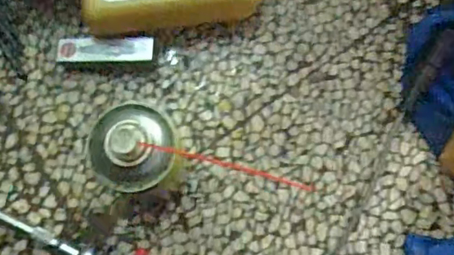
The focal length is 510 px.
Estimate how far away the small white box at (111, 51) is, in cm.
51.7
